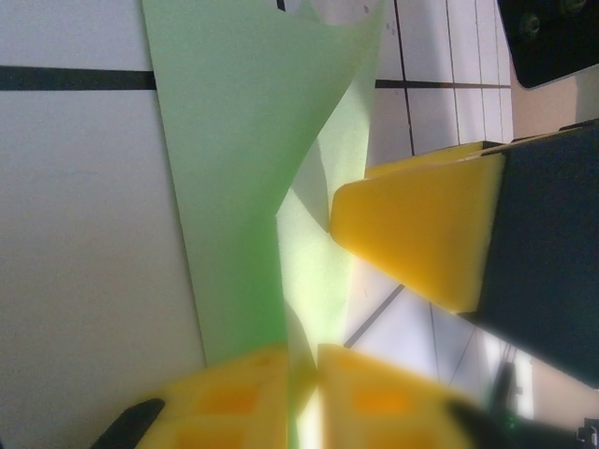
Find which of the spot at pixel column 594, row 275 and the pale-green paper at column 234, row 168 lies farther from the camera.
the pale-green paper at column 234, row 168
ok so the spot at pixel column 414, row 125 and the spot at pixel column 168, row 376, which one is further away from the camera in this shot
the spot at pixel column 414, row 125
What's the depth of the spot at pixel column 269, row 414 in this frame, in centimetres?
approximately 6.0 cm
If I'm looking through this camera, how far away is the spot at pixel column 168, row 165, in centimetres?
approximately 8.5 cm
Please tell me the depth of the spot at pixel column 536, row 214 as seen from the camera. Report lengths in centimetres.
approximately 7.2 cm
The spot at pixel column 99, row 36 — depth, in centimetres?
approximately 7.2 cm
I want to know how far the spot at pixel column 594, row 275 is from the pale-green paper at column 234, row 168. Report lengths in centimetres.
approximately 8.5 cm
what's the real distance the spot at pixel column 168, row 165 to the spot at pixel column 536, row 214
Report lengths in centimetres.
approximately 7.8 cm
